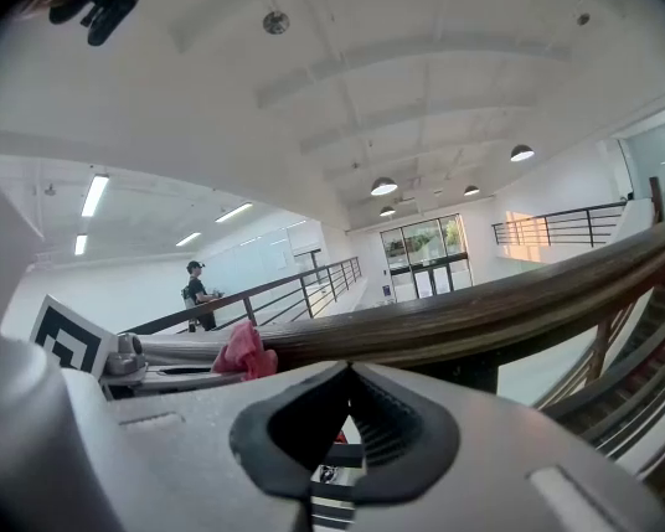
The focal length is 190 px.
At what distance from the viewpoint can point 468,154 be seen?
4471 millimetres

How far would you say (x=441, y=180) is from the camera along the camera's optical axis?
19.651 feet

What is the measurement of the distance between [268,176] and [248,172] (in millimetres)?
444

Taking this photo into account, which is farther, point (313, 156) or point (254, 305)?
point (254, 305)

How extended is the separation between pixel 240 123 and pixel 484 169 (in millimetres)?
7317

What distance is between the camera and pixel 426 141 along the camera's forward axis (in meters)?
3.933

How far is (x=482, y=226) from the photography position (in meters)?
6.147

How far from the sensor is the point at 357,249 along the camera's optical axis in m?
7.618

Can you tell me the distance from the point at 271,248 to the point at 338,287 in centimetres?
224.3

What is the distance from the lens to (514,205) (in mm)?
4344

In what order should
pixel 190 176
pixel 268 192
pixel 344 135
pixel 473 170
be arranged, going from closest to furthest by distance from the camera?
1. pixel 190 176
2. pixel 268 192
3. pixel 344 135
4. pixel 473 170

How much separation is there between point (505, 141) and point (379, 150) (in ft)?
12.602

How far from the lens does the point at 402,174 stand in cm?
556.4

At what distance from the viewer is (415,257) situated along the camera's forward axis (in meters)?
7.265

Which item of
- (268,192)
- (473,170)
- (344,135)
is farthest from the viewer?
(473,170)

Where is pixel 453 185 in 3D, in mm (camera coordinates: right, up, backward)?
(4567, 3150, -6016)

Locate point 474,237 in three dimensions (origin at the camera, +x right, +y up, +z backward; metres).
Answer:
(5.699, 1.197, -6.305)

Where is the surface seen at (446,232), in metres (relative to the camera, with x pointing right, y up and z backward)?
(4.657, 1.419, -6.862)

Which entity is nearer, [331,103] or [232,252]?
[331,103]

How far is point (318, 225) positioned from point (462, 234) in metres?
5.973

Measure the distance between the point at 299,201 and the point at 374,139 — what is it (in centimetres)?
229.9

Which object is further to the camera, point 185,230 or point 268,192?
point 185,230

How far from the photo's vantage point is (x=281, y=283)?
2.457 m
